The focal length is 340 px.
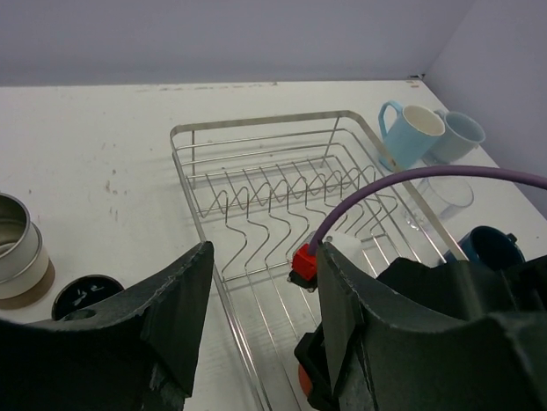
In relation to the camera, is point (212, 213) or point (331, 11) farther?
point (331, 11)

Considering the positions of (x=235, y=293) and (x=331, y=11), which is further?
(x=331, y=11)

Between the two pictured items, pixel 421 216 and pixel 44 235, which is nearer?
pixel 44 235

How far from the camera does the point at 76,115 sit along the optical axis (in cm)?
55.5

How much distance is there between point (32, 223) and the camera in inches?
12.73

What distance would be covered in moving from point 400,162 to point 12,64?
0.686 m

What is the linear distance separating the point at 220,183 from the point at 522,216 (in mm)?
617

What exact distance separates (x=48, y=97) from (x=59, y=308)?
0.406m

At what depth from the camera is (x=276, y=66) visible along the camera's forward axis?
76.1 centimetres

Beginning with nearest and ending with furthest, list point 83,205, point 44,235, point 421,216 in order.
1. point 44,235
2. point 83,205
3. point 421,216

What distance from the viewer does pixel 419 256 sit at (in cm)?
55.6

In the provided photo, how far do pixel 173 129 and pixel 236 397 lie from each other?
1.091 ft

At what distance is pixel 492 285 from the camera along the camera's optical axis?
0.180 m

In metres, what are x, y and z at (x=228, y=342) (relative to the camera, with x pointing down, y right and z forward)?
(0.162, -0.053, 0.404)

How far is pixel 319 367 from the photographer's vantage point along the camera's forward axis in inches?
10.42

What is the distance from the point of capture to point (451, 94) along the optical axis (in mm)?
907

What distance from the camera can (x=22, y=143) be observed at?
49.9cm

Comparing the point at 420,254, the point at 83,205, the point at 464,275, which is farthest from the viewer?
the point at 420,254

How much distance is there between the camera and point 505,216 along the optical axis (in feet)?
2.207

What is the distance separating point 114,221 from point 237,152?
22.8 centimetres

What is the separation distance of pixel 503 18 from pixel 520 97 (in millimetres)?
185

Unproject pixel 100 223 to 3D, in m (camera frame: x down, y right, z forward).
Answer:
(0.024, -0.228, 0.454)

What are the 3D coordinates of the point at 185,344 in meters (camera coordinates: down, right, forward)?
(0.043, -0.028, 0.107)
